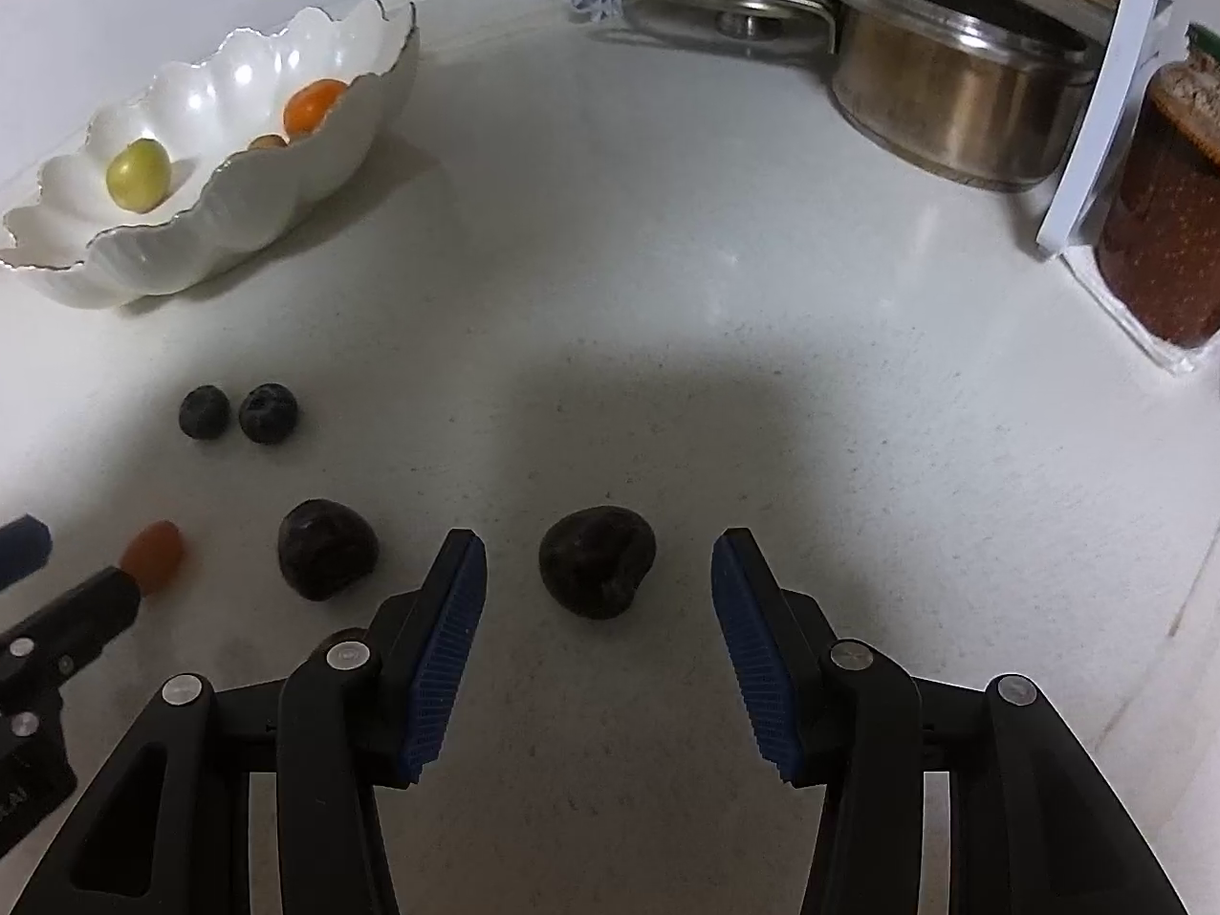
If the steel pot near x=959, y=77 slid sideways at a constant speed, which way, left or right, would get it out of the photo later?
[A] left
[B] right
A
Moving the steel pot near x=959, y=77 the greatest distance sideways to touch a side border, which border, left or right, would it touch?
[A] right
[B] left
B
